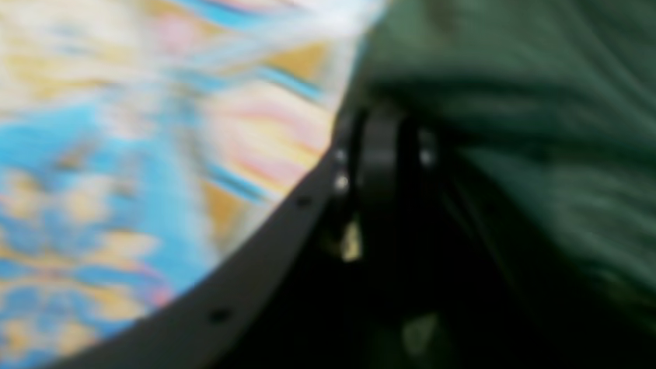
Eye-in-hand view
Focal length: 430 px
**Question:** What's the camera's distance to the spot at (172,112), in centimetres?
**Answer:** 12.3 cm

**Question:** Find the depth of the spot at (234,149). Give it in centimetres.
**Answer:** 12.3 cm

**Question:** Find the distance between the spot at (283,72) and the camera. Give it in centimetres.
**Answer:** 11.7 cm

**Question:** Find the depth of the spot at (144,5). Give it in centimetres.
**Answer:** 11.7 cm

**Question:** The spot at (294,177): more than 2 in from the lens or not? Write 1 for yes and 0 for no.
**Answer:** 1

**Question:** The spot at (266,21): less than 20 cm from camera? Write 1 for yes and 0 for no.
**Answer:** 1

